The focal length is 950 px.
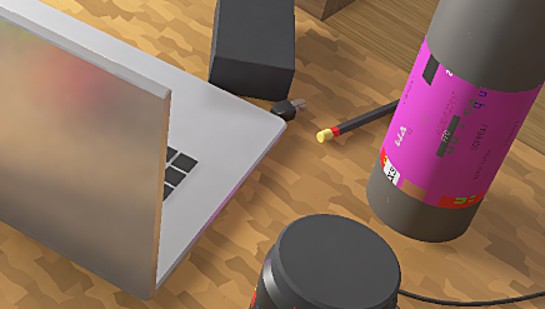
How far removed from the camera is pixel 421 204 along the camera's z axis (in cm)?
73.7

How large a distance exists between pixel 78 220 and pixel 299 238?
156mm

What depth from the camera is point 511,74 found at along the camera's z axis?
0.65 meters

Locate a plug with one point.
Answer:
(289, 109)

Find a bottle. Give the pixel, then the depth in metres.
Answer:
(489,49), 0.639 metres

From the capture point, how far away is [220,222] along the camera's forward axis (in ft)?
2.39

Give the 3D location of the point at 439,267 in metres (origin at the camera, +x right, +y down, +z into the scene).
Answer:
(0.127, 0.086, 0.746)

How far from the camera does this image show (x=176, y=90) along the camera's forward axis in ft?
2.67

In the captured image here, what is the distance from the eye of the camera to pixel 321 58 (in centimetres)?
91.2

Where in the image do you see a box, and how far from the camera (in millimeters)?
(253,41), 840 millimeters

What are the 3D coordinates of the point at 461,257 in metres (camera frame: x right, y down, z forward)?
(0.146, 0.080, 0.759)

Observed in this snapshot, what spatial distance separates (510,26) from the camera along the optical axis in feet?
2.05

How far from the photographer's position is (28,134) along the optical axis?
0.58 meters

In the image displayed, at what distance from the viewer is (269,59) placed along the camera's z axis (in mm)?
826
